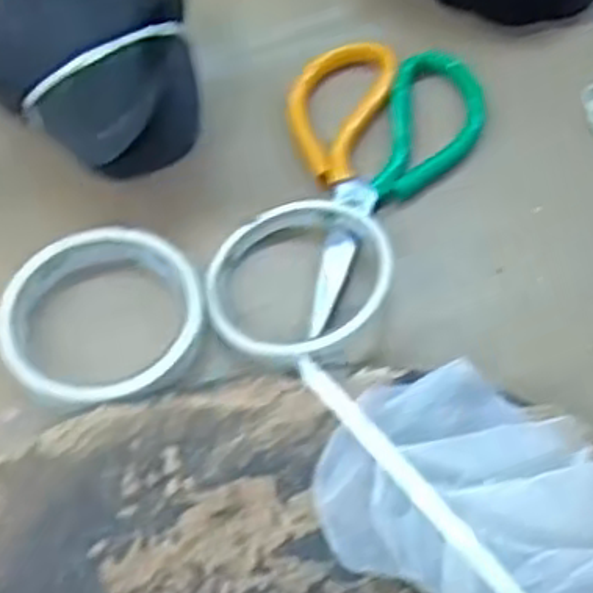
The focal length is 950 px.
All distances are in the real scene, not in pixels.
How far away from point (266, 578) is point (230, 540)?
2.1cm

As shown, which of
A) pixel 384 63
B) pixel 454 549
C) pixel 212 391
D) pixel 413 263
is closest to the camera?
pixel 454 549

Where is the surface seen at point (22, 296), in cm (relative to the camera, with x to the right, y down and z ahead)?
(-12.3, 0.0, 43.9)

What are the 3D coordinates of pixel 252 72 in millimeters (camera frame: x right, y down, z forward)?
(-23, -122, 528)

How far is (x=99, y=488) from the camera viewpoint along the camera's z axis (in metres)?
0.39

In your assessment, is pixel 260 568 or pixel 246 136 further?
pixel 246 136

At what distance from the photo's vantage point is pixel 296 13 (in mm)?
538

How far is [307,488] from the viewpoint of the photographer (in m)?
0.38

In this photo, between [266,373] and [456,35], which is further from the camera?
[456,35]

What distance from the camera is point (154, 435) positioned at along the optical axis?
400mm

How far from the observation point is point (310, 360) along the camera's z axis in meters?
0.41

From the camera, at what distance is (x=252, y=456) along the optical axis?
1.284 ft

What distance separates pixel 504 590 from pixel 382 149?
23.7cm

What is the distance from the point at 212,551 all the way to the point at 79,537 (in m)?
0.05

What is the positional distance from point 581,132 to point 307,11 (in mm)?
167

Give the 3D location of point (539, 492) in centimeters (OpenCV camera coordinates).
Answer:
(9.4, 7.6, 35.7)

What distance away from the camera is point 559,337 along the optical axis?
1.421ft

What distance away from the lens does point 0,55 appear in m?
0.46

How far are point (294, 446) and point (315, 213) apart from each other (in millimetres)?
123

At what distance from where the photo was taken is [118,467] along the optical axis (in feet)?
1.29

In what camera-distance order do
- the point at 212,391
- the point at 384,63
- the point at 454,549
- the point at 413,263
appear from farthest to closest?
the point at 384,63, the point at 413,263, the point at 212,391, the point at 454,549

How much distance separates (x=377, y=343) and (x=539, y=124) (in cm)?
14.8

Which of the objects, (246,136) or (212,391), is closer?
(212,391)
